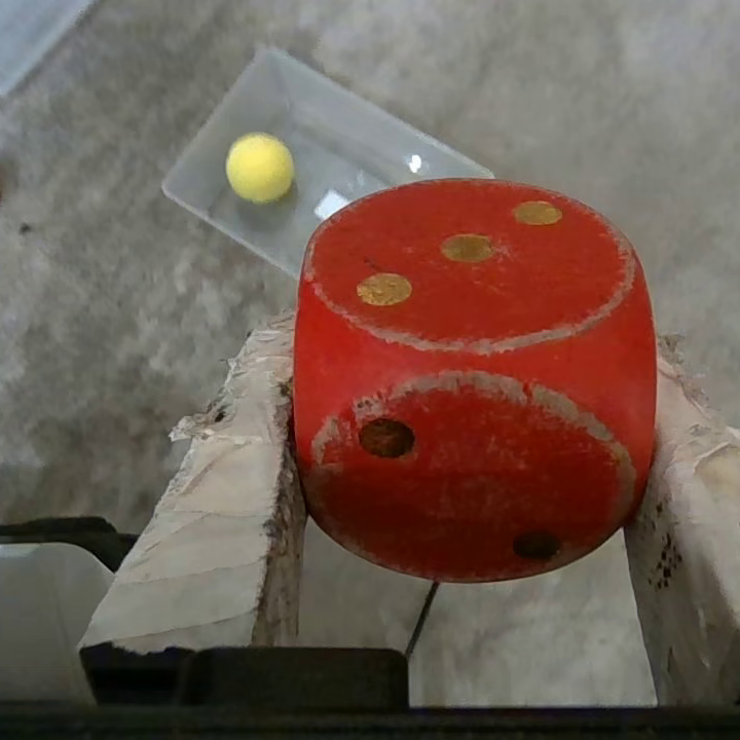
Does a 0.03 metres opening suffice to grasp the tennis ball across its width?
=> No.
Give the depth of the tennis ball relative to the camera. Use metres. Tell me briefly.
=> Close to 0.647 metres.
